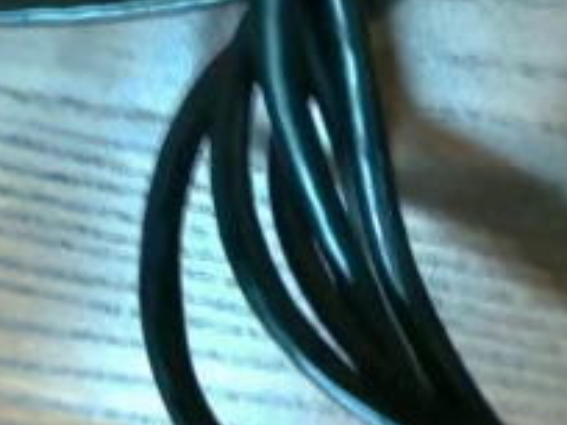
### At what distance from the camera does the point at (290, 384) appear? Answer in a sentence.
Along the camera's viewing axis, the point at (290, 384) is 15.5 centimetres out.

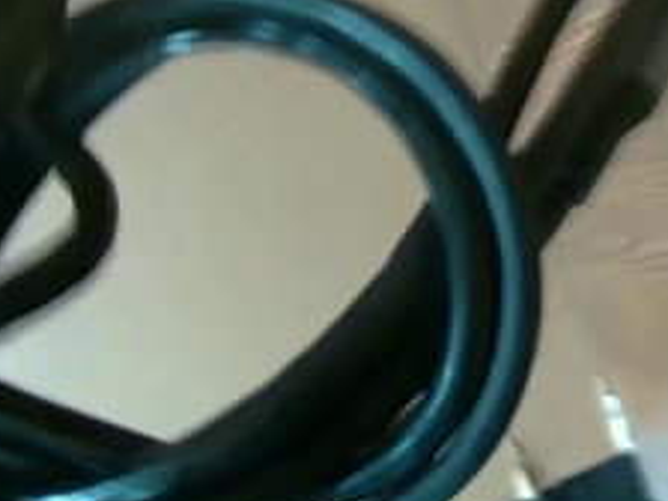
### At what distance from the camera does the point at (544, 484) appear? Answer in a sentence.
Along the camera's viewing axis, the point at (544, 484) is 85.4 centimetres out.

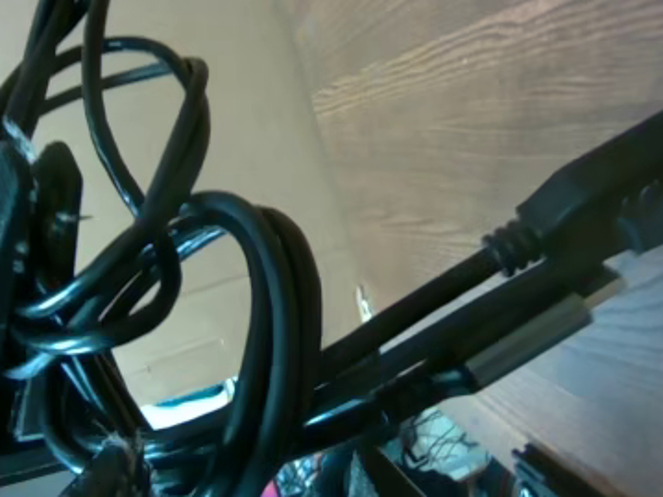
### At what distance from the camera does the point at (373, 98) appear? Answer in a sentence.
Along the camera's viewing axis, the point at (373, 98) is 64.7 centimetres out.

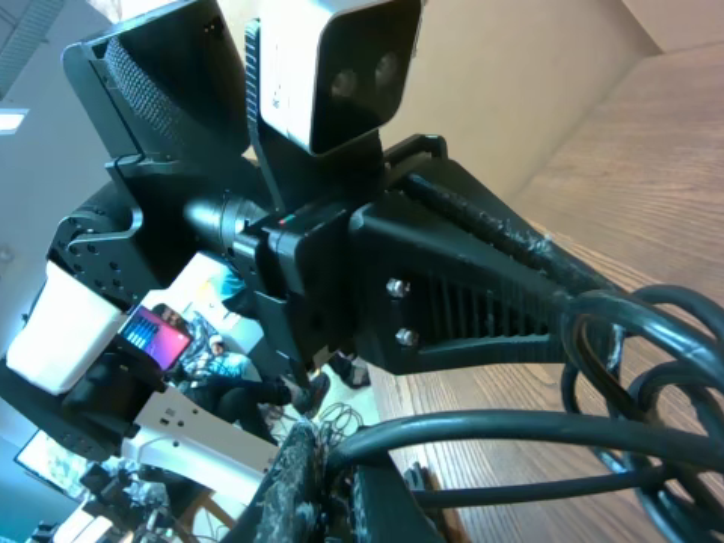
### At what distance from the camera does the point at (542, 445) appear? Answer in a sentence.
Along the camera's viewing axis, the point at (542, 445) is 53.1 centimetres out.

